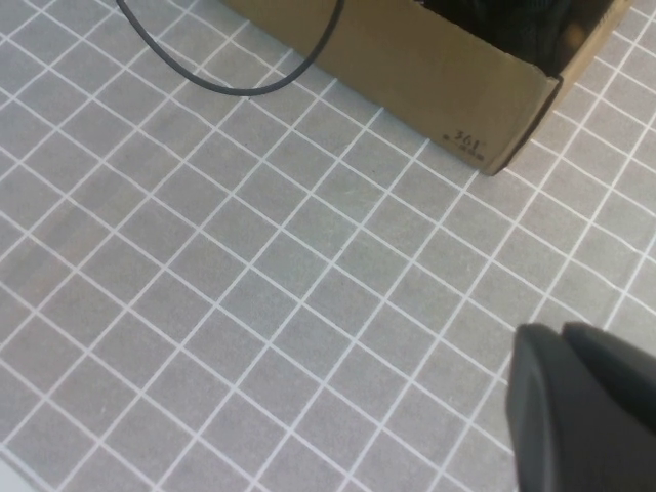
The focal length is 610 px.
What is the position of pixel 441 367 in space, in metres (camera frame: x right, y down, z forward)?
(0.087, 0.081, 0.439)

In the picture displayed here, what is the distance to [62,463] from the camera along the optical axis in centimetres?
39.6

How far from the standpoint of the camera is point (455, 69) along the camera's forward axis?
16.93 inches

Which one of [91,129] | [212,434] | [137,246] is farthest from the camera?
[91,129]

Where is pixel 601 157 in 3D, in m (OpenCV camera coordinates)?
(0.236, -0.080, 0.521)

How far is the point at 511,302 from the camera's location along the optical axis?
0.463 m

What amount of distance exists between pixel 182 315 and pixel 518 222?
268mm

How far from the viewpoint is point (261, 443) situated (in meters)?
0.410

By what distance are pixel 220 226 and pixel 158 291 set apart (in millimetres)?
68

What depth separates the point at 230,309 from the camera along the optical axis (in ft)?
1.458

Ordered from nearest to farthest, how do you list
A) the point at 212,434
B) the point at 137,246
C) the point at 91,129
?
the point at 212,434 < the point at 137,246 < the point at 91,129

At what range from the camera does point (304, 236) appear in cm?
47.2

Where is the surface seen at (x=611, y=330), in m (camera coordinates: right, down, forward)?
(0.216, 0.057, 0.460)

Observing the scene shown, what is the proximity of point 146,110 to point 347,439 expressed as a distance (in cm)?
30.3

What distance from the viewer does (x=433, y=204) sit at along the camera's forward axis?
1.610 ft

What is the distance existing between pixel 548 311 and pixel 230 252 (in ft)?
0.794

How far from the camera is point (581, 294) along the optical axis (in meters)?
0.470

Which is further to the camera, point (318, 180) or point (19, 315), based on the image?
point (318, 180)

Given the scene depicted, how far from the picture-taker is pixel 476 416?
0.428m

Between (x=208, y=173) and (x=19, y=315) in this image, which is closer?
(x=19, y=315)

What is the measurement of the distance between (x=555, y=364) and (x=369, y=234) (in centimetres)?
39.0

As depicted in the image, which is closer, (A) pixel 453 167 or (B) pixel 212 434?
(B) pixel 212 434

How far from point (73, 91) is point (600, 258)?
441 mm
